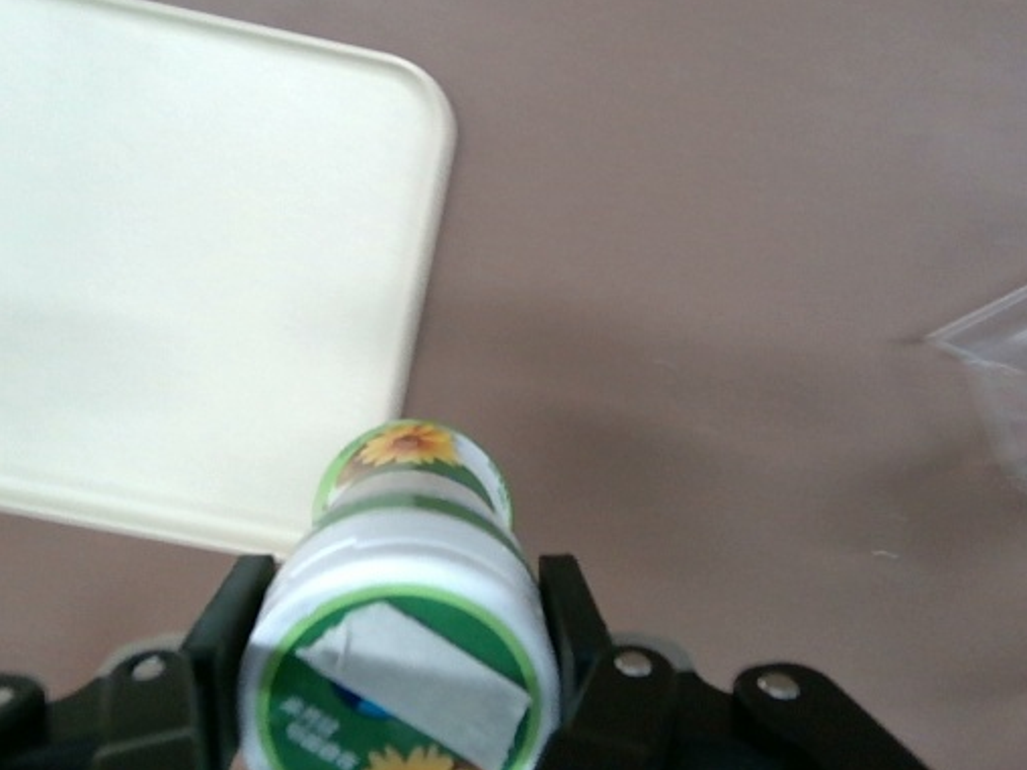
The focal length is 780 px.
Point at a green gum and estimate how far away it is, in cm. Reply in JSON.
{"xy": [398, 637], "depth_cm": 12.2}
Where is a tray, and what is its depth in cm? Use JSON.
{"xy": [86, 252], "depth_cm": 39.0}
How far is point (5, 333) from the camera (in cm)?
39.8
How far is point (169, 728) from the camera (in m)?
0.091
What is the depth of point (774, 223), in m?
0.397
